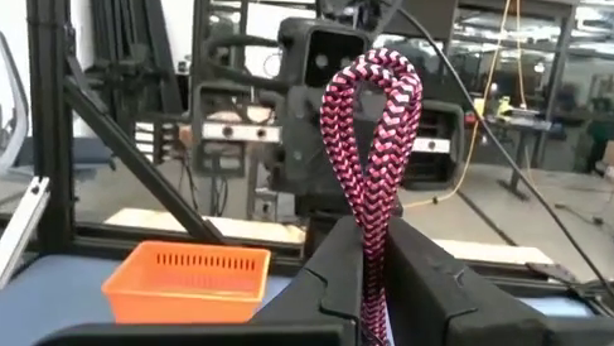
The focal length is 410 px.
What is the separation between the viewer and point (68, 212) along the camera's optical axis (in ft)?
1.87

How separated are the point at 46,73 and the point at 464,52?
3.82m

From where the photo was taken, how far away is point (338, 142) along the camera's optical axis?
0.317 ft

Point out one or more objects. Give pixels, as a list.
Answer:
- magenta-pink cable [371,159]

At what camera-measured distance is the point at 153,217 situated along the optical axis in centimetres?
69.6

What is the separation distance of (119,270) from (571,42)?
472.0cm

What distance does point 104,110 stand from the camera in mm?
547

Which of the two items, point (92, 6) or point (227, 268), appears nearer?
point (227, 268)

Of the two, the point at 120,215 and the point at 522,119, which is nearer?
the point at 120,215

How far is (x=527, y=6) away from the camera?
3672 millimetres

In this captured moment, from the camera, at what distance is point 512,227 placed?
120.91 inches

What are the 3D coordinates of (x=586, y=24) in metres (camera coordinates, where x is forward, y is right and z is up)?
(3.853, 2.831, 1.500)

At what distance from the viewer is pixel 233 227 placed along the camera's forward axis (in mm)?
721

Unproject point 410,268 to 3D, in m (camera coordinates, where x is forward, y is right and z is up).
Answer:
(0.075, 0.019, -0.018)

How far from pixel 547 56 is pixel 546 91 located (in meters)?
0.34

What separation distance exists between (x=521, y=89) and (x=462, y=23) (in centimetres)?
88.3

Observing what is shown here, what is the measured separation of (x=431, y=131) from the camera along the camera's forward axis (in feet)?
0.96

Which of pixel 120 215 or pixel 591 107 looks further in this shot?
pixel 591 107
